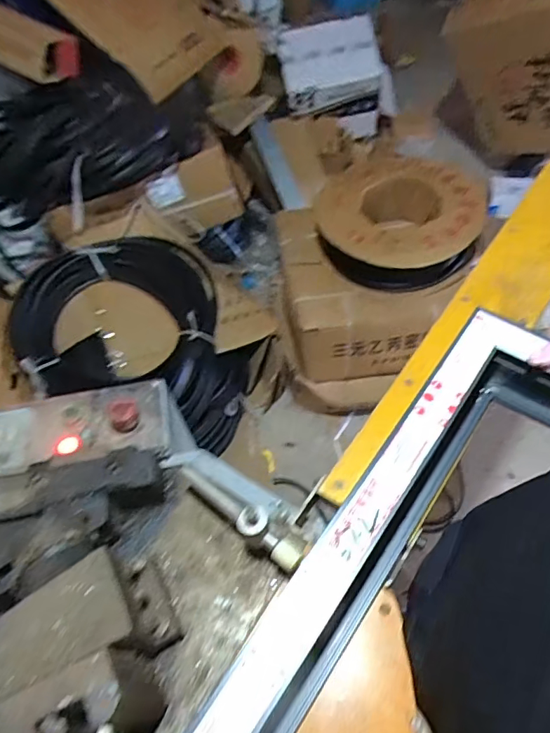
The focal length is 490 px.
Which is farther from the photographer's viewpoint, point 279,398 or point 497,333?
point 279,398

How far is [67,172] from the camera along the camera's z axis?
5.365 feet

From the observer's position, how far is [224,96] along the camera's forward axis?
6.430ft

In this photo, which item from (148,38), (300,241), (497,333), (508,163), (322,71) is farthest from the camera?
(508,163)

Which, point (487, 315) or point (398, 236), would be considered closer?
point (487, 315)

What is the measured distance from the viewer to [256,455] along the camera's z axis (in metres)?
1.555

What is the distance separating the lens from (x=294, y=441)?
5.250ft

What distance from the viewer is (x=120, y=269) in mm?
1557

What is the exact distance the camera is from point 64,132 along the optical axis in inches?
62.59

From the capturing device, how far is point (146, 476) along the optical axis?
0.532m

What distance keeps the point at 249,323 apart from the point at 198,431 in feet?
1.236

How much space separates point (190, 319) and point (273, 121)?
3.321ft

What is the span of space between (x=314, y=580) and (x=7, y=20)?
1.637m

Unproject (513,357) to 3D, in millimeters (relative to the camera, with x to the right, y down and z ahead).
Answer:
(279, -9, 554)

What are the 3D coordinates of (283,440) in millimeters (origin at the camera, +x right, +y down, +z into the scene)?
(31, 248, 1595)

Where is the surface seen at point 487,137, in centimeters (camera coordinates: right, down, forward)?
(87.8, -91.7, 210.5)

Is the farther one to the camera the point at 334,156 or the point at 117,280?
the point at 334,156

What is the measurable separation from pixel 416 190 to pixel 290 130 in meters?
0.769

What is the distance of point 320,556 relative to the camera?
1.429ft

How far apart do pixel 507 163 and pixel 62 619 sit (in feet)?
8.840

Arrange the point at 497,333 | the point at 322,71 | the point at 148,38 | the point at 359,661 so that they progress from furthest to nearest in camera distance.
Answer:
the point at 322,71 → the point at 148,38 → the point at 497,333 → the point at 359,661

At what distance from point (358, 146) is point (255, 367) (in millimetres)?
1196

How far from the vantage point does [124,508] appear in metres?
0.543
